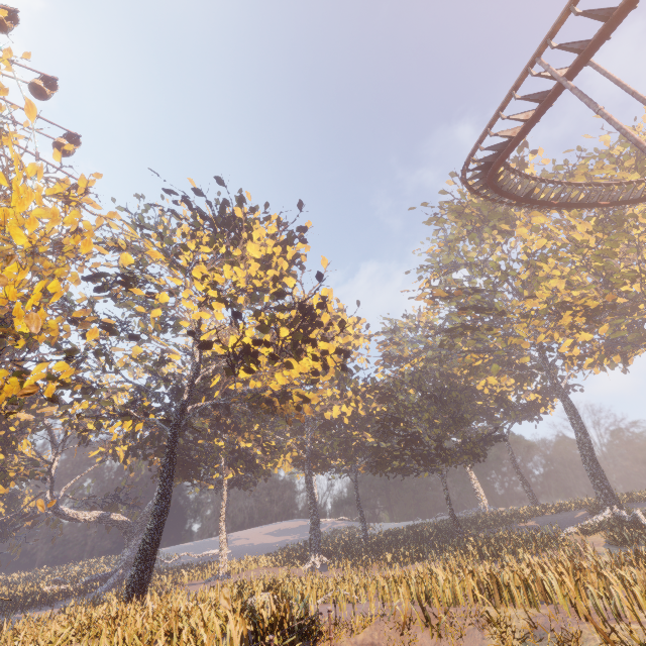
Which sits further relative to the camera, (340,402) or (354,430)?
(354,430)

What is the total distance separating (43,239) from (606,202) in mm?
32929

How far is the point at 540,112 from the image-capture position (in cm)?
1254

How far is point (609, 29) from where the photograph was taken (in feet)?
32.0

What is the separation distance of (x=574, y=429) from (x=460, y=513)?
27.2 metres

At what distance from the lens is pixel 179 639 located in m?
11.6

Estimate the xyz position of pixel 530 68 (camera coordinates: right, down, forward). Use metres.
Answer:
(7.32, -8.99, 11.40)

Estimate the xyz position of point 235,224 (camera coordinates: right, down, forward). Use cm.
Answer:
(-714, -805, 2642)

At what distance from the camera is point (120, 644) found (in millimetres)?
11008

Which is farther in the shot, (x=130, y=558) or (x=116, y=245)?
(x=130, y=558)

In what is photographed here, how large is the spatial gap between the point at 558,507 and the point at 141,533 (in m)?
55.0

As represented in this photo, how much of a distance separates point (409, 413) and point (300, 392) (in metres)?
22.0

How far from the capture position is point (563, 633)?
28.6ft

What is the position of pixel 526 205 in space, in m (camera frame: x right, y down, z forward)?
(14.13, -8.17, 22.44)

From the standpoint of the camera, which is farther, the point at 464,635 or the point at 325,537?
the point at 325,537

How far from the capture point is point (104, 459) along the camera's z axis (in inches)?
1891

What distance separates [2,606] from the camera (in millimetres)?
31672

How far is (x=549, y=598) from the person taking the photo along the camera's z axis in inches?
495

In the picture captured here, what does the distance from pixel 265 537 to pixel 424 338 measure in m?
64.5

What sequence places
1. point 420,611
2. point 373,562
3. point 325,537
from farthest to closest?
point 325,537
point 373,562
point 420,611

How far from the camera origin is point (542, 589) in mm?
11570

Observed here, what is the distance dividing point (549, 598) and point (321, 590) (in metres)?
13.8

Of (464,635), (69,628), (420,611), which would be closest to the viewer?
(464,635)
